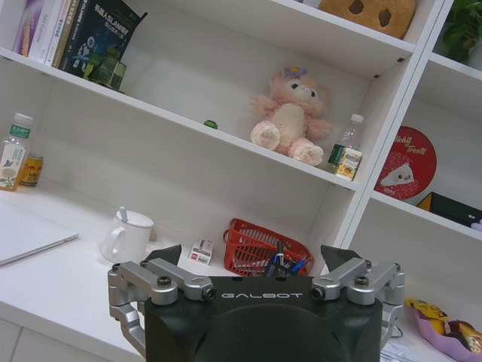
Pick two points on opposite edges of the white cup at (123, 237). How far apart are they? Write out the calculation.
True span ≈ 8.5 cm
Edge pixels: (108, 232), (145, 244)
Apparent span = √((145 - 108)² + (244 - 232)²) = 39 px
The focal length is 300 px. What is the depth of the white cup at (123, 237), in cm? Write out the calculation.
Depth = focal length · true span / apparent span = 300 · 8.5 / 39 = 65.4 cm
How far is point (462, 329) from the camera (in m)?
0.85
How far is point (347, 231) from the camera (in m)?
0.72
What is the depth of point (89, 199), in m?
0.95
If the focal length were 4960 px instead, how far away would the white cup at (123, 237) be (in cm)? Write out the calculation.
Depth = focal length · true span / apparent span = 4960 · 8.5 / 39 = 1081.0 cm
